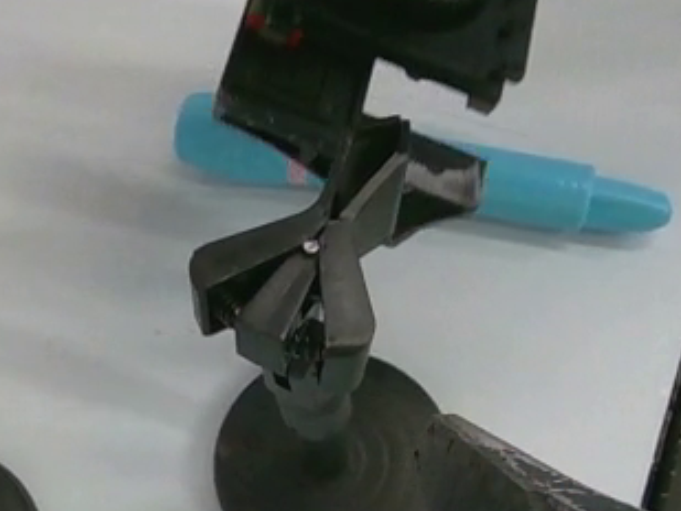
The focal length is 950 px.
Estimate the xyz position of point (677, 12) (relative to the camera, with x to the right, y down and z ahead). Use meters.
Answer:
(0.166, -0.122, 0.533)

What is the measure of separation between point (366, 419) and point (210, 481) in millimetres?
80

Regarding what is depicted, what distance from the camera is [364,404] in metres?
0.445

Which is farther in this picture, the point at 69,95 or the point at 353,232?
the point at 69,95

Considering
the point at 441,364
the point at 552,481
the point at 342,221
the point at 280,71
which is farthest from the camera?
the point at 441,364

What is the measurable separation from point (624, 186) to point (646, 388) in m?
0.094

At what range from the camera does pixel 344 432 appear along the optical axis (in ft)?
1.434

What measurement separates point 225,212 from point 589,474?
0.709ft

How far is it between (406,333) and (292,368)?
22.7 cm

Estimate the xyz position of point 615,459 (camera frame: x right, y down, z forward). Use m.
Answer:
(0.118, 0.091, 0.443)

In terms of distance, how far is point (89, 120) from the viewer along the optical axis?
0.533 meters

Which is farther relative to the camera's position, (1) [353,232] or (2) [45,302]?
(2) [45,302]

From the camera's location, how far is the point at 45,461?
1.488 ft

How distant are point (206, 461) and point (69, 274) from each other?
128mm

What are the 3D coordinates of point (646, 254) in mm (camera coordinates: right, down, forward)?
(139, 1, 481)

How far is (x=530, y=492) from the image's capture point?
0.112 metres

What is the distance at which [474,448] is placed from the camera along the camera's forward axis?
5.12 inches

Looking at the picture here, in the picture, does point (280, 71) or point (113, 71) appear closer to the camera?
point (280, 71)

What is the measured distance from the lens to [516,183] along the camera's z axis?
1.540ft

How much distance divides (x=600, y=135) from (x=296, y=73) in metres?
0.221

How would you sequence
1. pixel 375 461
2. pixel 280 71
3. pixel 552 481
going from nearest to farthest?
pixel 552 481, pixel 280 71, pixel 375 461

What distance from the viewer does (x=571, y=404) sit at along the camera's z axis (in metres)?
0.454

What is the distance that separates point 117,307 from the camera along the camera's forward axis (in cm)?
48.5
